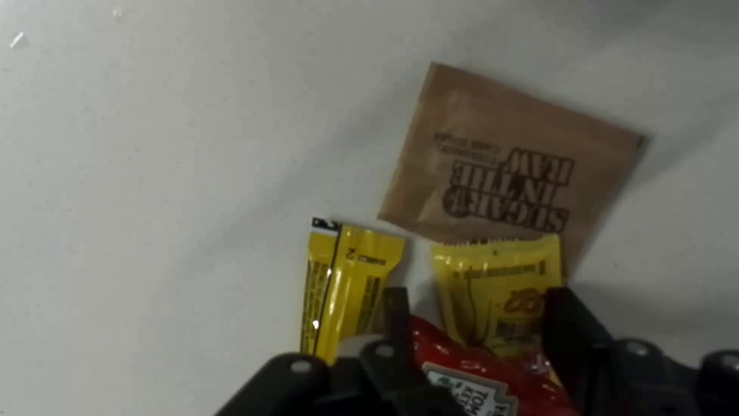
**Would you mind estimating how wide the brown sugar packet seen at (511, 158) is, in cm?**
4.3 centimeters

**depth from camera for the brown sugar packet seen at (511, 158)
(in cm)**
16.2 centimeters

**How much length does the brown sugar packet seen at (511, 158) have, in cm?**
6.4 centimeters

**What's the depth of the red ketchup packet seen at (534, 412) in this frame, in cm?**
18.0 centimeters

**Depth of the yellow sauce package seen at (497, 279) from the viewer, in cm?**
17.2 centimeters

